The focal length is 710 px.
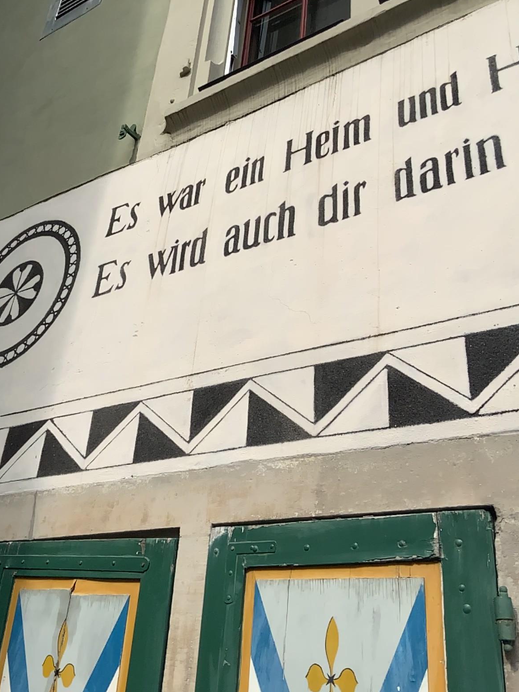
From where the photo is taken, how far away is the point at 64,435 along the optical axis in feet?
7.58

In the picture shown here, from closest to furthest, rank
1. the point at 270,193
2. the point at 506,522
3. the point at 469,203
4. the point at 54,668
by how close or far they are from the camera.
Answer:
the point at 506,522
the point at 469,203
the point at 54,668
the point at 270,193

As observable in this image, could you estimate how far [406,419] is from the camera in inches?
66.2

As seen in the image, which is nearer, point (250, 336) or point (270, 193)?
point (250, 336)

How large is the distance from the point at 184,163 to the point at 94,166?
0.56m

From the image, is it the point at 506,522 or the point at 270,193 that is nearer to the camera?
the point at 506,522

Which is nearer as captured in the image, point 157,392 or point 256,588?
point 256,588

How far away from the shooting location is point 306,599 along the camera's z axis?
1.64 meters

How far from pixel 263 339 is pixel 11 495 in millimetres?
1004

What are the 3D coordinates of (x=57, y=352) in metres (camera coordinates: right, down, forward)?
(-0.72, 0.02, 2.53)

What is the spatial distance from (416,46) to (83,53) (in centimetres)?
201

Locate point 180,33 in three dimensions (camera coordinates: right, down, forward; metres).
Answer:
(-0.35, -1.37, 3.06)

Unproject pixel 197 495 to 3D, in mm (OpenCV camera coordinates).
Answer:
(-167, 400, 1922)

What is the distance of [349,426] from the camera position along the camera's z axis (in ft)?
5.76

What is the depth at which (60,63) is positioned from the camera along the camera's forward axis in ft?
11.9

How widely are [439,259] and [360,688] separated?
100 cm

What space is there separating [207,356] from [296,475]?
1.66 ft

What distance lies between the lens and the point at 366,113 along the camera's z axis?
7.11ft

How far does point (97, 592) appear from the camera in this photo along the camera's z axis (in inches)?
77.5

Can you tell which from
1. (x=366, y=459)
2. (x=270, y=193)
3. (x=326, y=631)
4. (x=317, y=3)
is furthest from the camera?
(x=317, y=3)

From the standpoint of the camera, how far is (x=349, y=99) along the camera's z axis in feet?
7.35

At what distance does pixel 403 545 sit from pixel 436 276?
66cm

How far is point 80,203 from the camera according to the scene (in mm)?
2896
